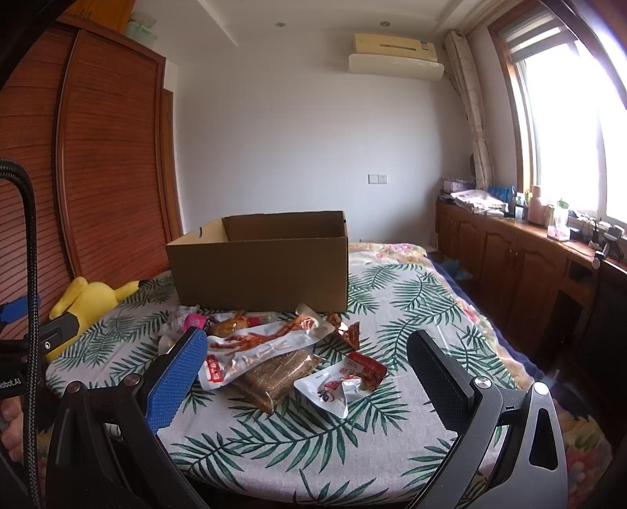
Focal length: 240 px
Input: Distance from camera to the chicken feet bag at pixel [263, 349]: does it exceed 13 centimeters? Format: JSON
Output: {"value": true}
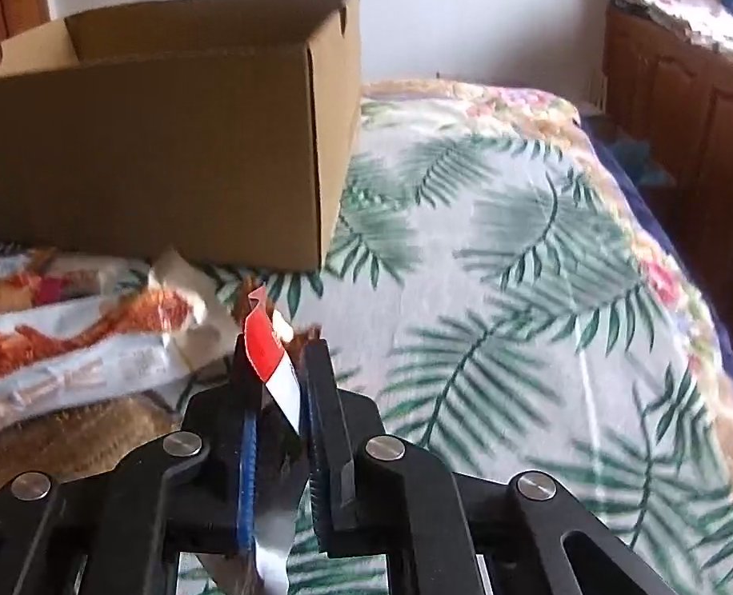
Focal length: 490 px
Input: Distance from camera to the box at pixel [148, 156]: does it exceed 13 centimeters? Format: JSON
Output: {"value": true}
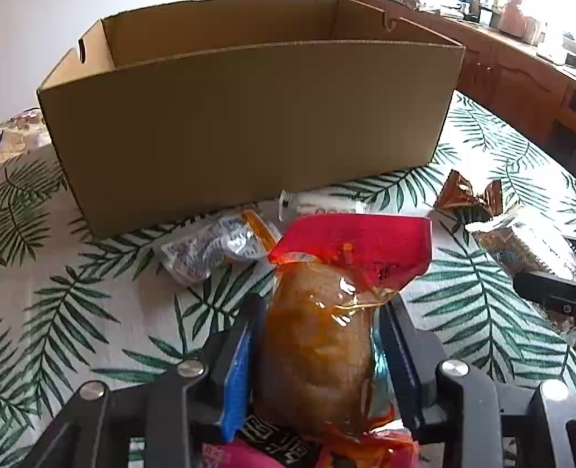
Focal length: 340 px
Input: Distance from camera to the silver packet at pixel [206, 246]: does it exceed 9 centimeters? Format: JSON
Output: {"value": true}
